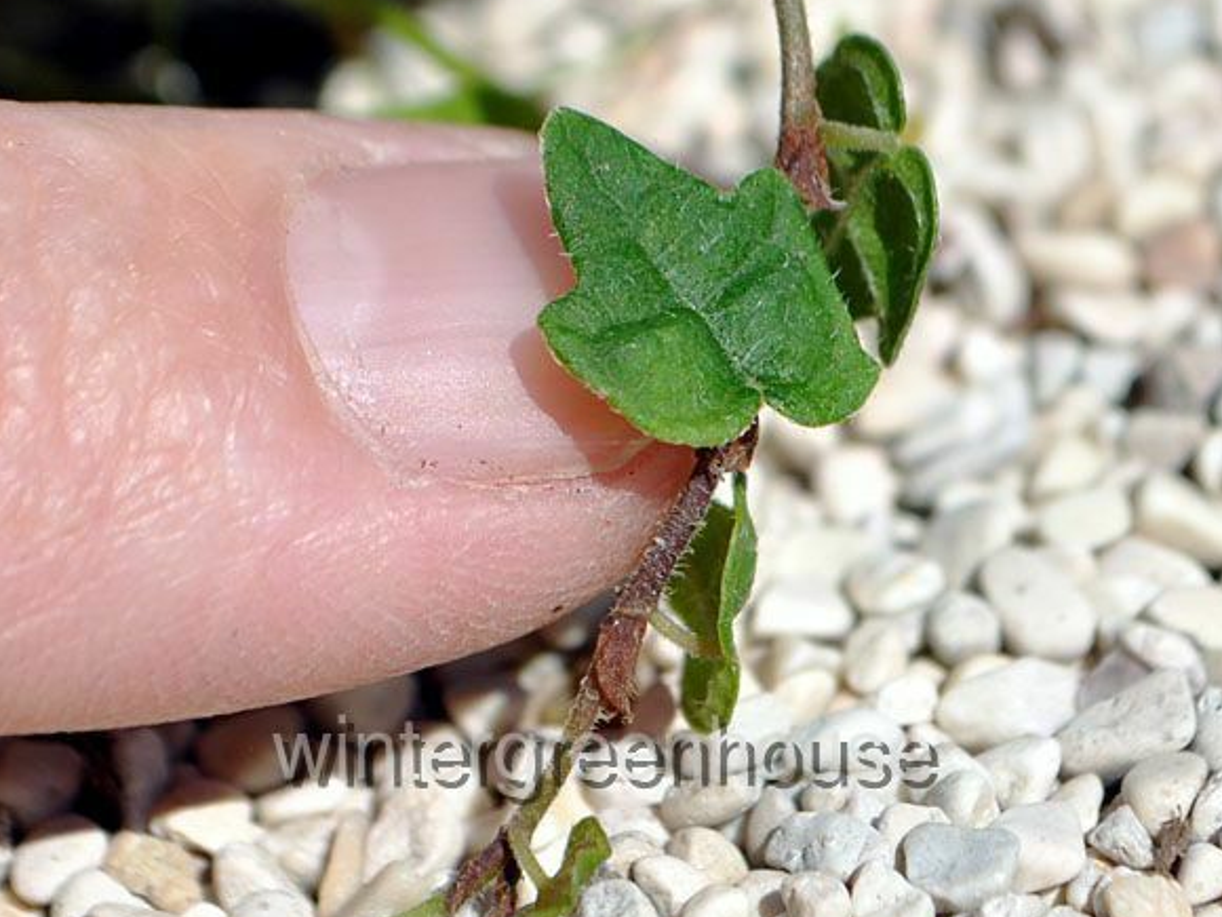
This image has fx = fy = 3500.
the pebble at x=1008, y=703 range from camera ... 10.6 cm
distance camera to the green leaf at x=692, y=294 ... 9.7 cm
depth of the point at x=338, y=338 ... 10.1 cm
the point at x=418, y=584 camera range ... 9.9 cm
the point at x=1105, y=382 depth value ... 12.2 cm
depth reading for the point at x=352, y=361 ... 10.0 cm
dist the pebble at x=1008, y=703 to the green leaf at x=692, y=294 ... 1.9 cm
